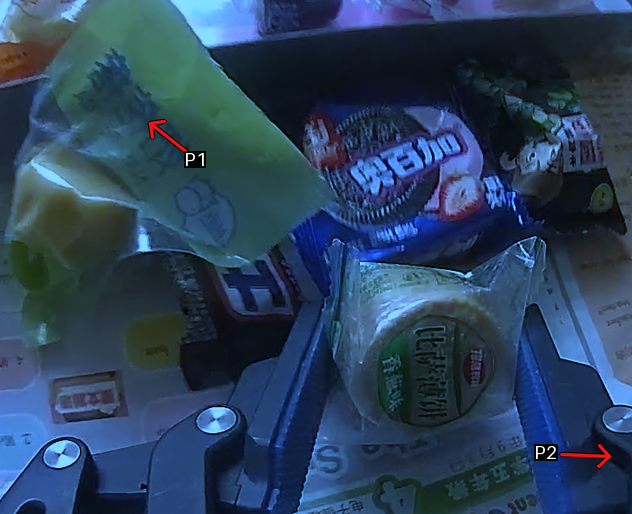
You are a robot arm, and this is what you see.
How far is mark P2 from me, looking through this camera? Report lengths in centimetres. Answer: 7.0
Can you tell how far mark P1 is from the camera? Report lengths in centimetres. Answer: 13.1
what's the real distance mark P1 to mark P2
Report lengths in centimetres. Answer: 12.5
